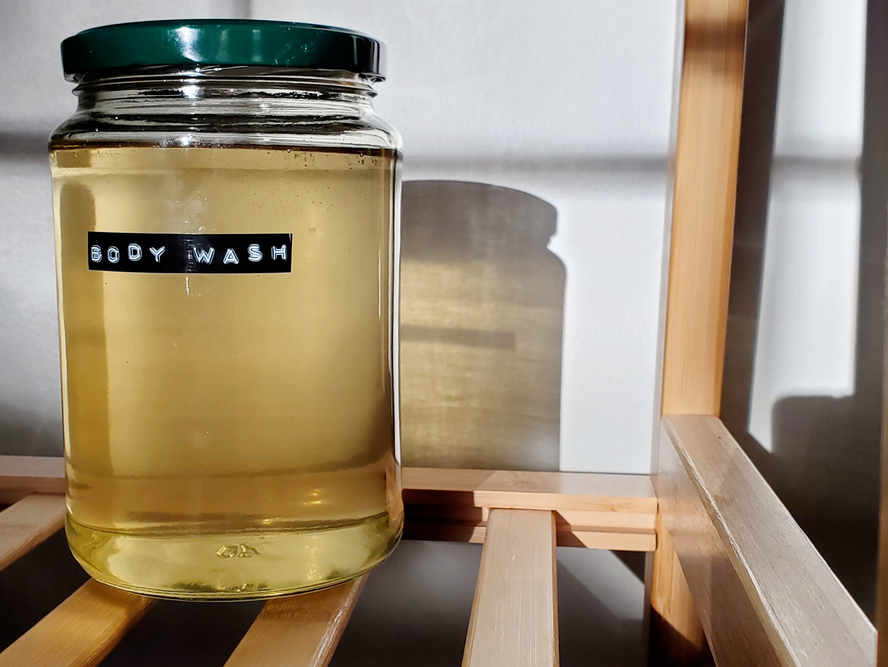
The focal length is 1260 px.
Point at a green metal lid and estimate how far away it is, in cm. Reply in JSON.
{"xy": [221, 45], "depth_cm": 30.7}
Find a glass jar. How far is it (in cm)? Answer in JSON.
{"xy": [227, 309], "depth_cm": 32.6}
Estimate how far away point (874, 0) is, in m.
0.41
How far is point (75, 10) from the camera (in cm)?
46.3
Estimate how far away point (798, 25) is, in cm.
42.7
